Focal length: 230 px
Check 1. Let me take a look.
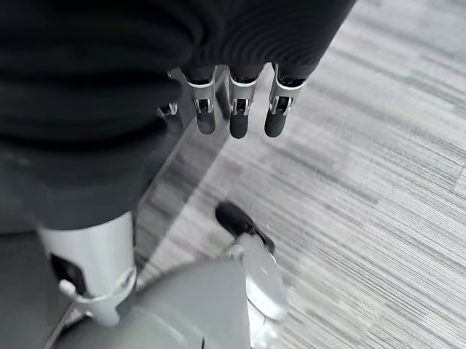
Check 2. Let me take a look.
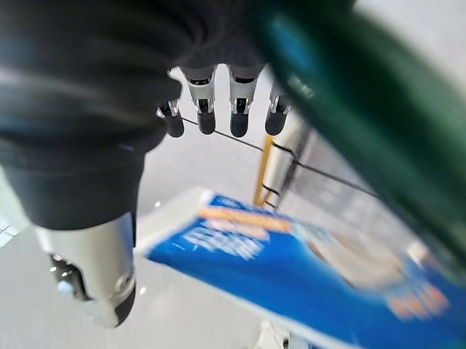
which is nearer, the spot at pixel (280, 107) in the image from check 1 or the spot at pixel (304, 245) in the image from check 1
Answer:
The nearer one is the spot at pixel (280, 107) in the image from check 1.
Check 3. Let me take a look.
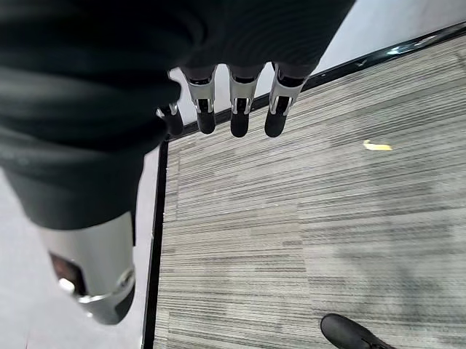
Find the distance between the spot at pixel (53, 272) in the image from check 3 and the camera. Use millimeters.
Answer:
It's roughly 575 millimetres from the lens.
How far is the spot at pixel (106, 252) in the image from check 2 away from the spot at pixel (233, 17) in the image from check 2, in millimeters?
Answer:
Best guess: 78 millimetres.
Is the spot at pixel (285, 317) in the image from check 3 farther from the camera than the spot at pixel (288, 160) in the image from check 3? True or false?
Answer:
false
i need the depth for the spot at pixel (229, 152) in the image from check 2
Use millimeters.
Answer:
Roughly 620 millimetres.
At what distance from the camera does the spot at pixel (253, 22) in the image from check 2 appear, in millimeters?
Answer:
Close to 70 millimetres.
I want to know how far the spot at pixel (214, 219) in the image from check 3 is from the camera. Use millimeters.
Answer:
Maybe 787 millimetres.
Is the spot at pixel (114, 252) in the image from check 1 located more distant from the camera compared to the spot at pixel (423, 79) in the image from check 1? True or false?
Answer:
false
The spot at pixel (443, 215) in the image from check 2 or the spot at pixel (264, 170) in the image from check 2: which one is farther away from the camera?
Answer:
The spot at pixel (264, 170) in the image from check 2 is more distant.
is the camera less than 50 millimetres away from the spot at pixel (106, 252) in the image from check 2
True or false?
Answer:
false
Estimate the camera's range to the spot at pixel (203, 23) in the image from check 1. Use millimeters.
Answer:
Approximately 62 millimetres.
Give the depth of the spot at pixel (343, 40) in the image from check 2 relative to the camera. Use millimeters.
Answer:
The depth is 99 millimetres.
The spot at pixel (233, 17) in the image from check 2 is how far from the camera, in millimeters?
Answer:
I'd say 64 millimetres.
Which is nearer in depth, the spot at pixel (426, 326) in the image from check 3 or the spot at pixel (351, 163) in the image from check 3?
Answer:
The spot at pixel (426, 326) in the image from check 3 is in front.
